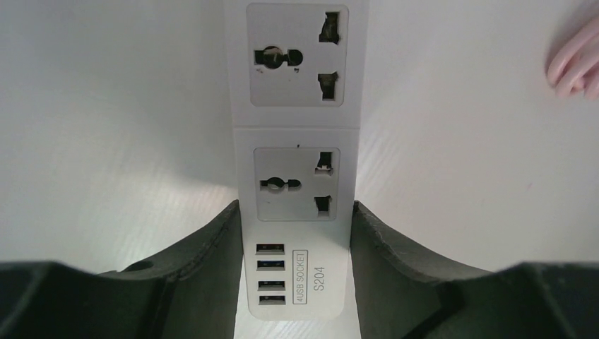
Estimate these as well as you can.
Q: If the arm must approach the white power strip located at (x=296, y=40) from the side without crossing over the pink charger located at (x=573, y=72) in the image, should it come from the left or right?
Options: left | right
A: left
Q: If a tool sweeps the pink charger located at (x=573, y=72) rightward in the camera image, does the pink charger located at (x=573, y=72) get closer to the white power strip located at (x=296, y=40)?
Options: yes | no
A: no
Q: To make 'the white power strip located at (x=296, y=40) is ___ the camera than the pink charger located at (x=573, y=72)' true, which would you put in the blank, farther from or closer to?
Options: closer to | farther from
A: closer to
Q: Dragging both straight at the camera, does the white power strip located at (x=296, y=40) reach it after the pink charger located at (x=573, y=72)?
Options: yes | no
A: no
